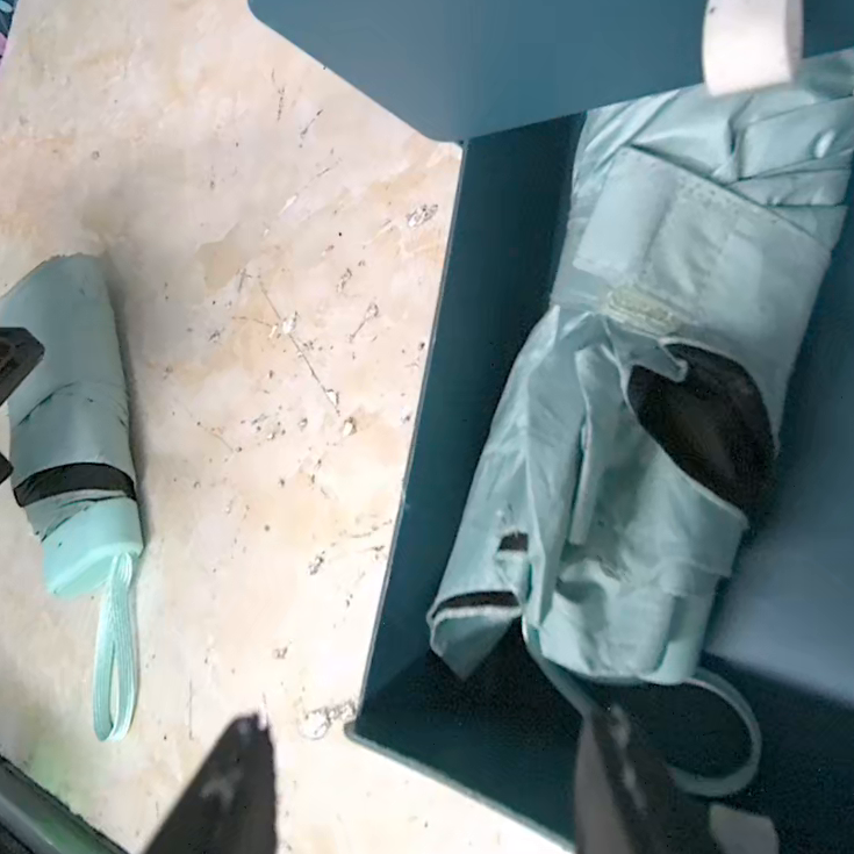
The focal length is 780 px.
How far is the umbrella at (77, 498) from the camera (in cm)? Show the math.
Physical size: about 5.7 cm
Edges: (20, 505), (141, 492)
Apparent size = sqrt((141 - 20)^2 + (505 - 492)^2) = 122 px
Distance from the camera = focal length * physical size / apparent size = 780 * 5.7 / 122 = 36.4 cm
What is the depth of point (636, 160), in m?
0.187
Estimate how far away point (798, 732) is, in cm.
19.2
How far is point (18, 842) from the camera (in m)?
0.362
